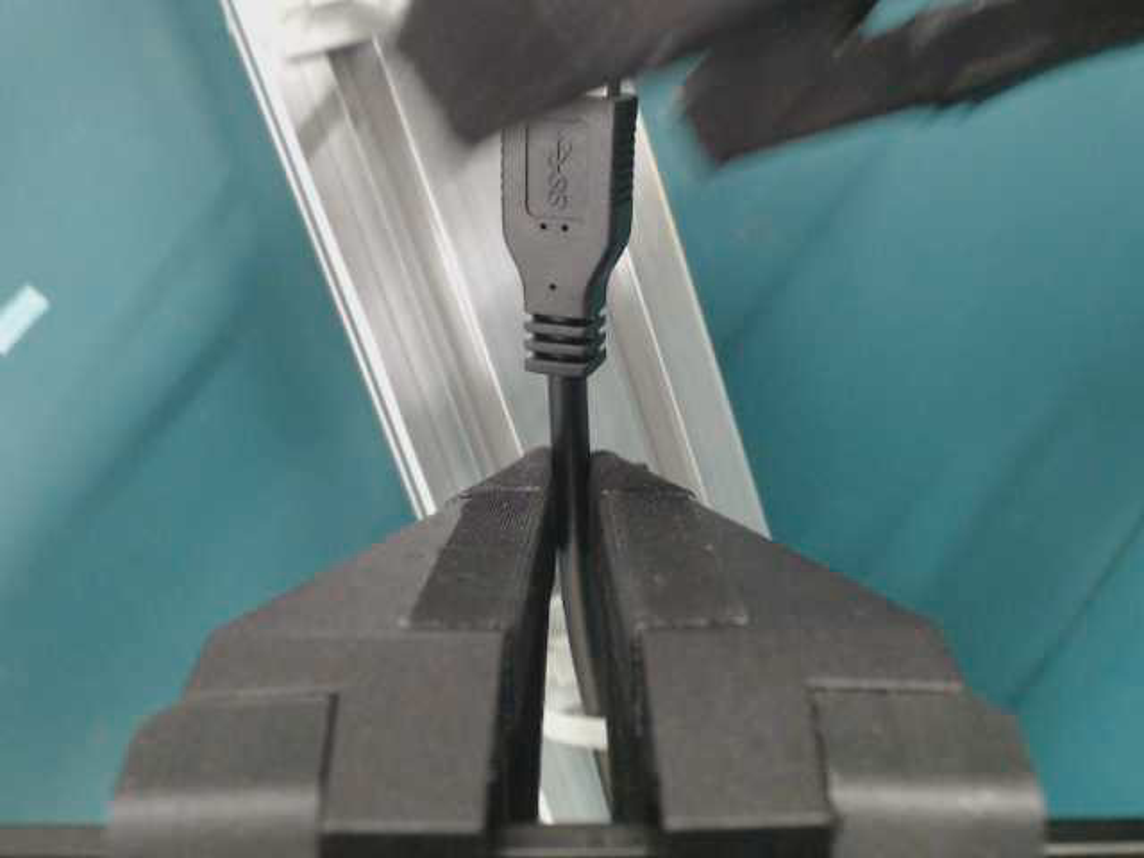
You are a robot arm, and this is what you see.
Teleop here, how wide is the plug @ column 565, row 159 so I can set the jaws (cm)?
It's about 1.6 centimetres across.

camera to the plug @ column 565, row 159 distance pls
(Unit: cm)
I'd say 14.3 centimetres.

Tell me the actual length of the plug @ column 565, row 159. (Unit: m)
Looks like 0.036 metres.

